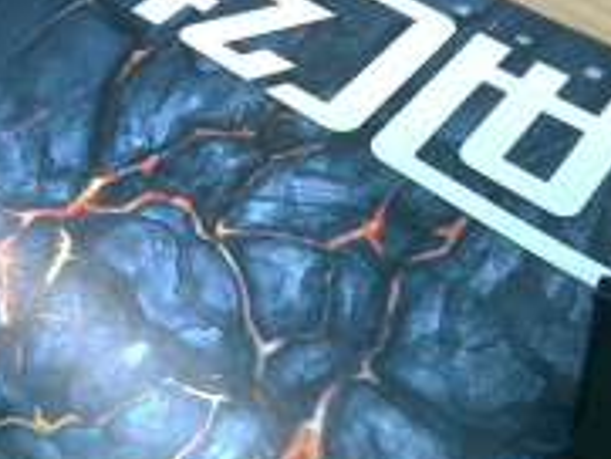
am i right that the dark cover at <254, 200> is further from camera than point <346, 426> yes
